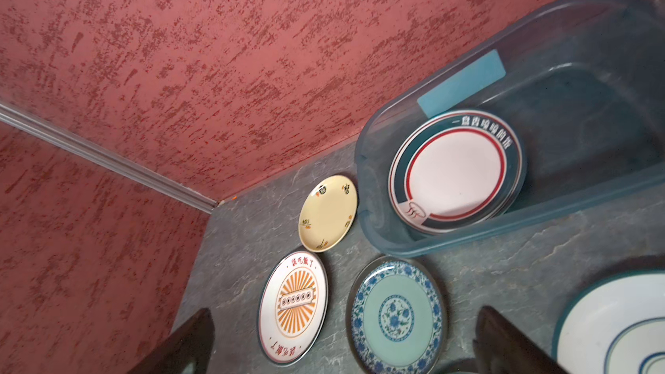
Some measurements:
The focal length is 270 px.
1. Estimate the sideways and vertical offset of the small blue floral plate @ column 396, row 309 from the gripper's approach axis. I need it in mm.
Move 82 mm right and 240 mm down.
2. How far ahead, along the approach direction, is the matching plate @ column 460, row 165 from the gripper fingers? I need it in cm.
30 cm ahead.
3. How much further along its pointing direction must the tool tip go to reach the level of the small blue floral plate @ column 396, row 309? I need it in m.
0.19 m ahead.
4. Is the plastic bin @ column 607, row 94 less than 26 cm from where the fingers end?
no
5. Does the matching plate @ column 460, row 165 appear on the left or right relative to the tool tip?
Right!
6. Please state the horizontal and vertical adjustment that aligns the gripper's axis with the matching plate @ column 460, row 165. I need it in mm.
Go 185 mm right and 84 mm down.
